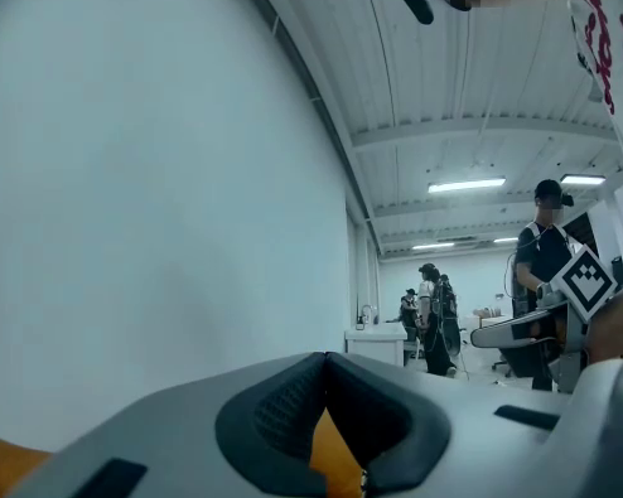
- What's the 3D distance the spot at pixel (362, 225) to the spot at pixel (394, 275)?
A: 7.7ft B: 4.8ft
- A
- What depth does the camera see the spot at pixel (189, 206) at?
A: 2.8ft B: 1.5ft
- B
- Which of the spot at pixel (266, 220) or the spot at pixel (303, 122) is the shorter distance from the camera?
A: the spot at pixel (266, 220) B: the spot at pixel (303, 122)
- A
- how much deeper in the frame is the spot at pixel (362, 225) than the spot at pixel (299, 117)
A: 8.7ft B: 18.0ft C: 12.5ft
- A
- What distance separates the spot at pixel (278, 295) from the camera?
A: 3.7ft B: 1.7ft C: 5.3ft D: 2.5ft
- D
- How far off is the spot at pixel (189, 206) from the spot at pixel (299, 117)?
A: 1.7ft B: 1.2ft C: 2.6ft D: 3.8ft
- D
